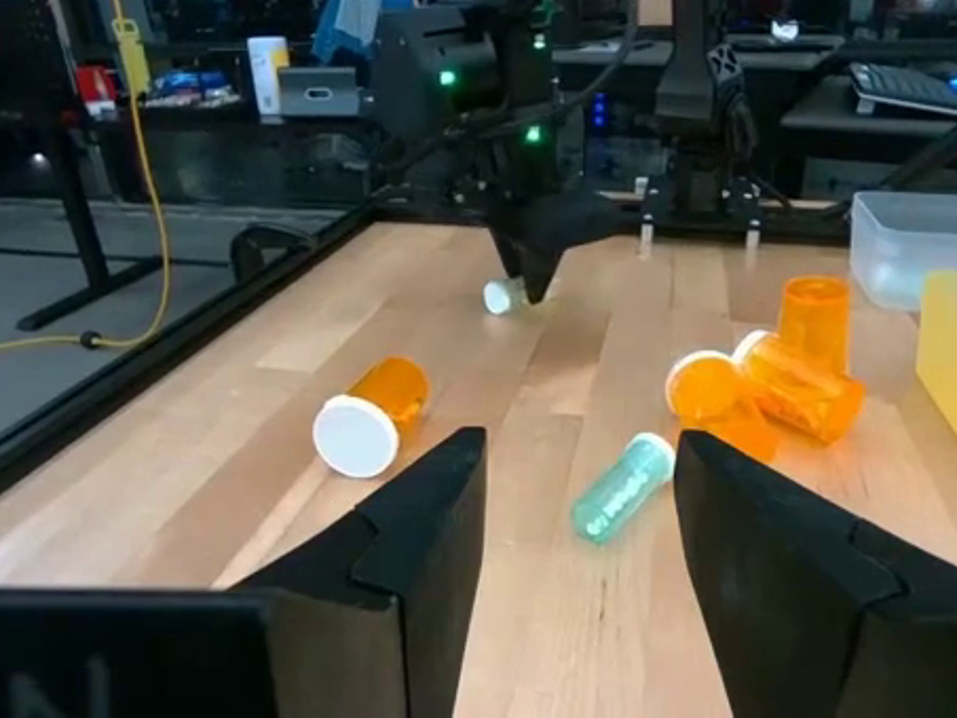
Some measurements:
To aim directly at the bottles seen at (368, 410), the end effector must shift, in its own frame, down.
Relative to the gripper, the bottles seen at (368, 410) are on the left.
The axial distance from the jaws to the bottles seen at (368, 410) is 220 millimeters.
